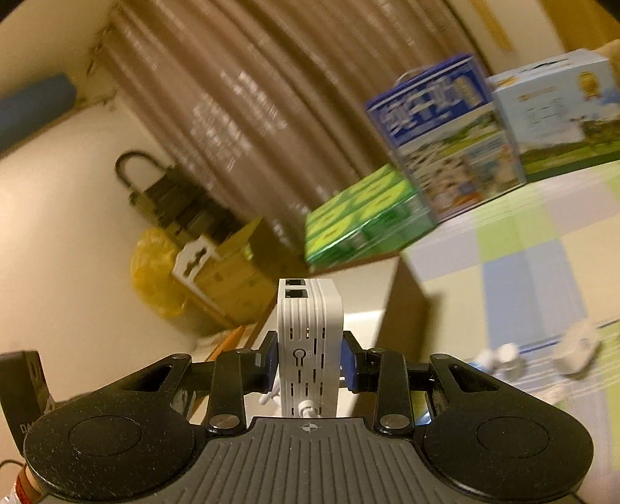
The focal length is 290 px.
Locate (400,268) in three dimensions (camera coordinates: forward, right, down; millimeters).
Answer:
(367, 116, 2)

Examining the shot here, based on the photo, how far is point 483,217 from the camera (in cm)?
48.2

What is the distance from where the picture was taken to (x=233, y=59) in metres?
1.211

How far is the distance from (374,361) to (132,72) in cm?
219.7

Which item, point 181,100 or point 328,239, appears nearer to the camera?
point 328,239

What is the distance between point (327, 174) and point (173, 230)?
38.89 inches

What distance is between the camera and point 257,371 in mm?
94

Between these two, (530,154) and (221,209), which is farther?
(221,209)

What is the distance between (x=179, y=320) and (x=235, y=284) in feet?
1.902

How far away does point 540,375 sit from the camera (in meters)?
0.238

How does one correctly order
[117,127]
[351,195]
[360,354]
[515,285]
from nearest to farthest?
[360,354] → [515,285] → [351,195] → [117,127]

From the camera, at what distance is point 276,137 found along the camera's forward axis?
149.5cm

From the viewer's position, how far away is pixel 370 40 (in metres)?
1.011

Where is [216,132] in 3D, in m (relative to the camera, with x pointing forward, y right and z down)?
(1.546, -0.571, -0.810)

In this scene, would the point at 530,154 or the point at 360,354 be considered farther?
the point at 530,154

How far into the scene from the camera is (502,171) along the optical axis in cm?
44.6

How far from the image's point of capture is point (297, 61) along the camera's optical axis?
115.2 centimetres

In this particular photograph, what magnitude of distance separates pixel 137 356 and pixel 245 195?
120.1 cm

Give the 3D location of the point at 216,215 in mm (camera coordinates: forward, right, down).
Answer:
(1932, -660, -359)

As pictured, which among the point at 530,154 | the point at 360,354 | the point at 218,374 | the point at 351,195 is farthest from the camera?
the point at 351,195

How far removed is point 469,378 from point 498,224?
484 mm

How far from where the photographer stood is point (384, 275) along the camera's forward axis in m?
0.427

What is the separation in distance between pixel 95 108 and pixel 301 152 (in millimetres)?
1587
